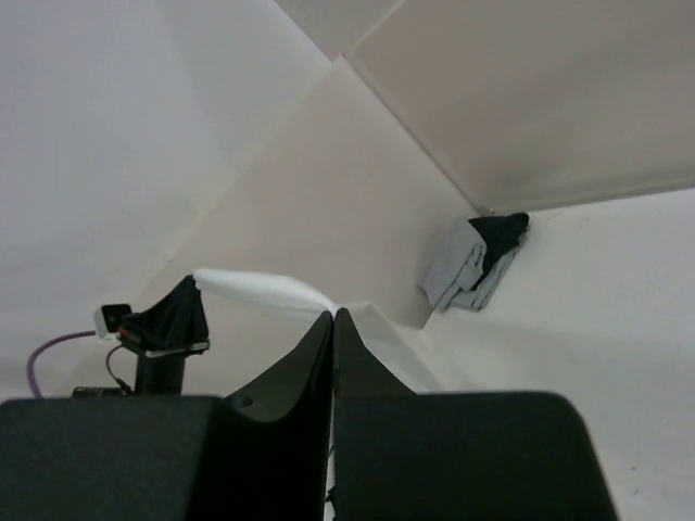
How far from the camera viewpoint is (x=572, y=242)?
2.740 feet

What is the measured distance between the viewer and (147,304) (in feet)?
2.63

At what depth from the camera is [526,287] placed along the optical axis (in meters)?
0.85

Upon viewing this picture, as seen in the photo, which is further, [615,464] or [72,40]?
[72,40]

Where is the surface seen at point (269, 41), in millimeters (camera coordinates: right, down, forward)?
(-183, -512, 974)

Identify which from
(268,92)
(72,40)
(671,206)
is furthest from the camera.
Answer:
(268,92)

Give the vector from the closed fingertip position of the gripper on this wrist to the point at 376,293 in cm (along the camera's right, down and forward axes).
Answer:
(7.1, 5.2, 89.9)

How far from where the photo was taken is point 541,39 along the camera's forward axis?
68.9 centimetres

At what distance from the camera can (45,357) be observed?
2.500ft

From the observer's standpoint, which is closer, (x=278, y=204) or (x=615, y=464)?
(x=615, y=464)

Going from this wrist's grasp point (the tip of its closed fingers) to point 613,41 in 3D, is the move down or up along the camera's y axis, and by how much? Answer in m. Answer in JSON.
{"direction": "up", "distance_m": 0.351}

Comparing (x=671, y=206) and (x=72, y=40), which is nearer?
(x=671, y=206)

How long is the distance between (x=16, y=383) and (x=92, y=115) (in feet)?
1.67

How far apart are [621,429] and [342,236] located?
0.65 metres

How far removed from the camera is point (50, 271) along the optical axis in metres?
0.77

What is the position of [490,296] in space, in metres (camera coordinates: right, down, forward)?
(0.302, 0.069, 0.913)

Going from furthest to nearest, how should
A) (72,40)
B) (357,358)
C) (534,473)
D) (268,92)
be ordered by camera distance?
1. (268,92)
2. (72,40)
3. (357,358)
4. (534,473)

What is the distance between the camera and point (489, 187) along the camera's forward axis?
3.580 feet

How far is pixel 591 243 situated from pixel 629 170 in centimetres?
15.8

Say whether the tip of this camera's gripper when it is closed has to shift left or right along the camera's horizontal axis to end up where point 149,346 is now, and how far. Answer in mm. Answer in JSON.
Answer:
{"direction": "left", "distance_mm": 225}

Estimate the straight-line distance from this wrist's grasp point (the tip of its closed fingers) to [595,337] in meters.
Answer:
0.66

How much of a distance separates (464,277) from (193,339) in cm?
63.3

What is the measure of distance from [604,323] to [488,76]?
19.45 inches

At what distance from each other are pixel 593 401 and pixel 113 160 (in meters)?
0.93

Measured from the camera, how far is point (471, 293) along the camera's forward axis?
0.93m

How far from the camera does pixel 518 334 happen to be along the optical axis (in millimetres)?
790

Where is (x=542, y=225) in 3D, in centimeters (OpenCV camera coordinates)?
(42.5, -8.6, 93.5)
